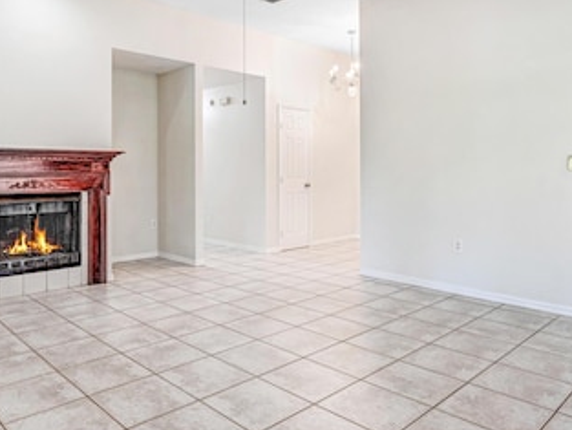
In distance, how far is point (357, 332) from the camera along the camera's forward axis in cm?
388

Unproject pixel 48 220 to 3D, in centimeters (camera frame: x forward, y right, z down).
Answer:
(486, -243, 5)

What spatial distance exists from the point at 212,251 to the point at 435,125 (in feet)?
12.1

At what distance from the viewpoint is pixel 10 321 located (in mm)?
3830

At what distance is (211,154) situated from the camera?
7.87 meters

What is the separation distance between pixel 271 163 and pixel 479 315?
3.66 meters

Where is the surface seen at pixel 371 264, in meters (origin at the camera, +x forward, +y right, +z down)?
(5.73, 0.90, 0.51)

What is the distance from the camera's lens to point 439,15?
497 cm

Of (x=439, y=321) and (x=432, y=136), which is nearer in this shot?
(x=439, y=321)

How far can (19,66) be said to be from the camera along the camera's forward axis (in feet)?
14.4

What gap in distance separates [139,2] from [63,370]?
4089mm

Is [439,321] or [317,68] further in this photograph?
[317,68]

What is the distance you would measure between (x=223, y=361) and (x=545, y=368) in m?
1.94

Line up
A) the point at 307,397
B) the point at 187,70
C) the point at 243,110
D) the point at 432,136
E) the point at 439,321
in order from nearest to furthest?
1. the point at 307,397
2. the point at 439,321
3. the point at 432,136
4. the point at 187,70
5. the point at 243,110

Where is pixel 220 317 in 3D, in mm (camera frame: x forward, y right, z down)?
(4125, -558, 816)

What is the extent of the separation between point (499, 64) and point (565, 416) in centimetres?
307

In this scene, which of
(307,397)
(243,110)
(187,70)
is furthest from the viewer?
(243,110)

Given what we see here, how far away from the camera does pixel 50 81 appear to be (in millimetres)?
4622

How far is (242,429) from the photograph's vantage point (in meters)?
2.42

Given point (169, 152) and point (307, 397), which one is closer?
point (307, 397)

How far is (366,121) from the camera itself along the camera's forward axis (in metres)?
5.63

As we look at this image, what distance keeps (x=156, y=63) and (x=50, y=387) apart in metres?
4.25

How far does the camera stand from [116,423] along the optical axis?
2.39 metres
